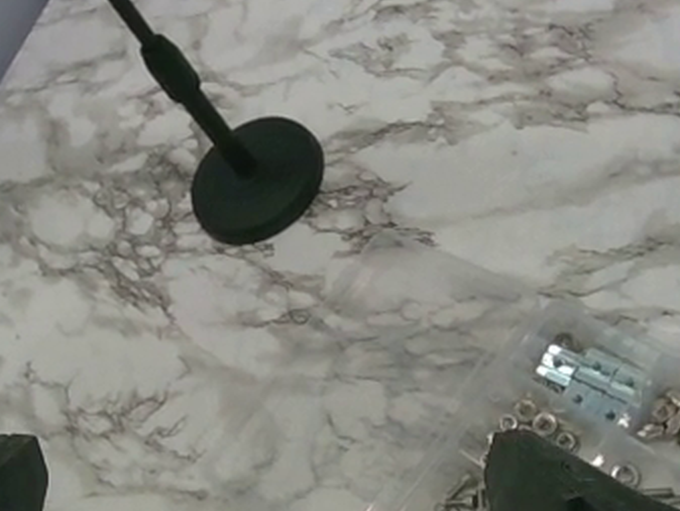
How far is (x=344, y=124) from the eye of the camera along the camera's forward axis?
0.621 metres

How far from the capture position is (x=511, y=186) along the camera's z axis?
0.533m

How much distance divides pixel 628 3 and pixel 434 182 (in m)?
0.182

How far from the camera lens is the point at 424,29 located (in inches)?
25.19

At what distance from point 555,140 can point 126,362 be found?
1.120ft

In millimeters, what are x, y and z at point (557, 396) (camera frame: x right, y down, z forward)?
(121, 79, 442)

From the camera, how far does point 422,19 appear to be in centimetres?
64.6

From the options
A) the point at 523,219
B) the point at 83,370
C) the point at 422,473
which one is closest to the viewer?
the point at 422,473

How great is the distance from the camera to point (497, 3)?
2.046 ft

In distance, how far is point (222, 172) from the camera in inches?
24.48

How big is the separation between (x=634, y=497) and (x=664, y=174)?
1.409 ft

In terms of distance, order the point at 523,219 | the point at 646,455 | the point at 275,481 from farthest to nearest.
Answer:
the point at 523,219, the point at 275,481, the point at 646,455

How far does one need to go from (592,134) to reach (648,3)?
0.110 m

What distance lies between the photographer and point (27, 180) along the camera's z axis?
74.5 centimetres

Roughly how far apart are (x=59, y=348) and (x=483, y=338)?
33.8 cm

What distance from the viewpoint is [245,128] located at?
0.632 m

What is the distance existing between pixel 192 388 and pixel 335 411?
0.113 metres

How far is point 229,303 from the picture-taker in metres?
0.573

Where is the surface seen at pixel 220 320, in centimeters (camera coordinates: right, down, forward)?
(-8.6, 4.7, 56.8)

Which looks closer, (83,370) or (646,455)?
(646,455)

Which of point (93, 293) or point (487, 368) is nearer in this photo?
point (487, 368)

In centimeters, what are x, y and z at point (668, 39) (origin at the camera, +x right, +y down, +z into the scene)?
(21.4, -13.9, 54.6)

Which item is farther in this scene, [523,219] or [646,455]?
[523,219]
